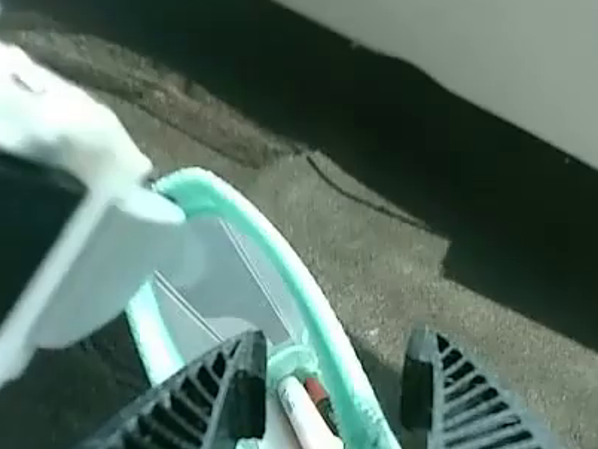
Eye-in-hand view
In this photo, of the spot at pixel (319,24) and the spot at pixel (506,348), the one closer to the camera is the spot at pixel (506,348).
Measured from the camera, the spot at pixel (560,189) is 0.435 metres away.
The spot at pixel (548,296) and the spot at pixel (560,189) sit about 0.083 metres from each other.
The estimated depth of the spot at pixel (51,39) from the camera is 0.535 metres.
